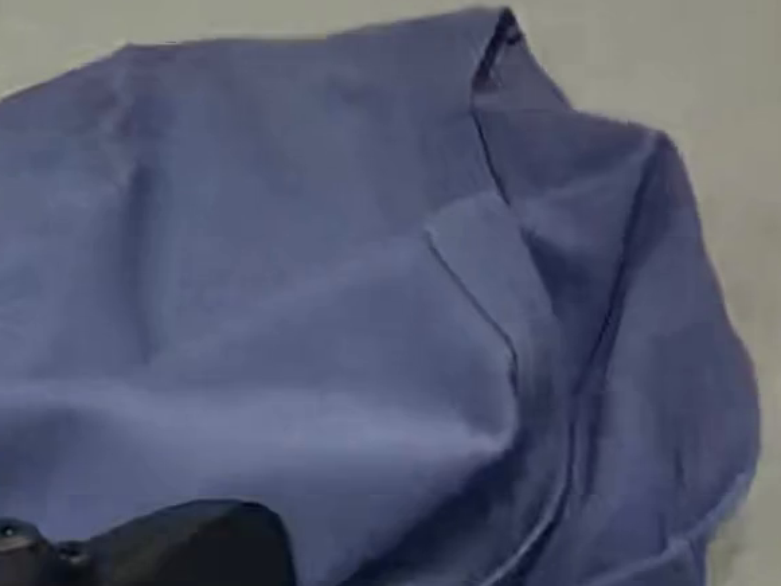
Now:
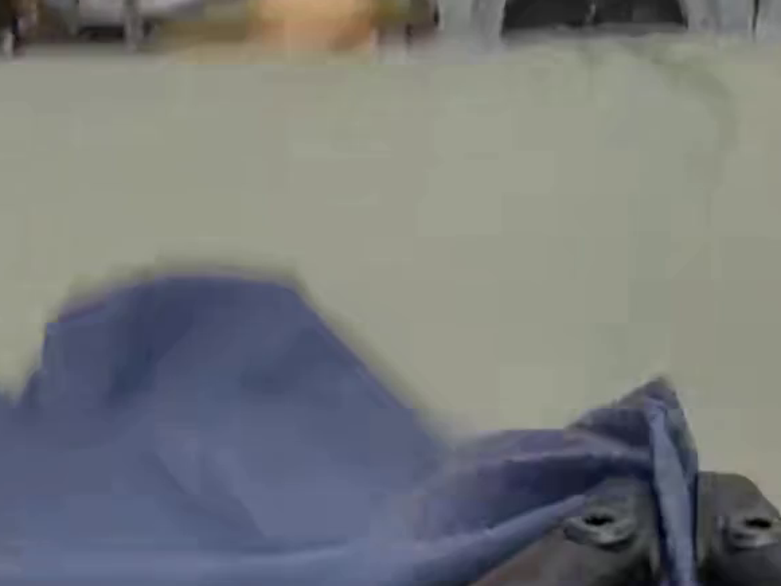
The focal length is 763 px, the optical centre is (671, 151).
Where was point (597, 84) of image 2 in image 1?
out of view
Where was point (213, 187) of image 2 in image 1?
out of view
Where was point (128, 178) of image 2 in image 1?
out of view
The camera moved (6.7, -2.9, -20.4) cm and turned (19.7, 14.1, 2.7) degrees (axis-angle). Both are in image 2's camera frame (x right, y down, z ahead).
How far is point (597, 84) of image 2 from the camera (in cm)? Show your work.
In image 1: out of view, so can't triangulate
Depth by eye ≈ 80.3 cm
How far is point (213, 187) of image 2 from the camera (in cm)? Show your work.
In image 1: out of view, so can't triangulate
Depth by eye ≈ 55.0 cm
